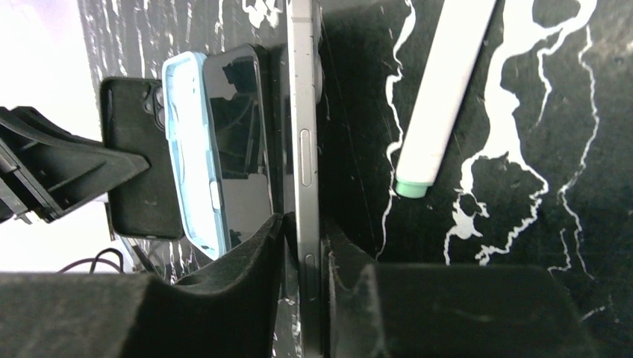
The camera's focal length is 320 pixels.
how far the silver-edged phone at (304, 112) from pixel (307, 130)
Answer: 0.6 centimeters.
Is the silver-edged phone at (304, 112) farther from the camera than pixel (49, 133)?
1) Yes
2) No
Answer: 2
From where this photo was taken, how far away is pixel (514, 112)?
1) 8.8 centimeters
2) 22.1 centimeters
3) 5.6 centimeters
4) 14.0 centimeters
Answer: 1
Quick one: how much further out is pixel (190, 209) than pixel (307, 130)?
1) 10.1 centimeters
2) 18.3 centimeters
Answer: 2
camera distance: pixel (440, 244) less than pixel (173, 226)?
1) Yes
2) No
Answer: 1
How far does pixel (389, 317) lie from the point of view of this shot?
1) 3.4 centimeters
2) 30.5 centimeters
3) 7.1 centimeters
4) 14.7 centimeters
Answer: 1
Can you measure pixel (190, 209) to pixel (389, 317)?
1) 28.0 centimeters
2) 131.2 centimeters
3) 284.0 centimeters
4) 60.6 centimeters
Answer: 1
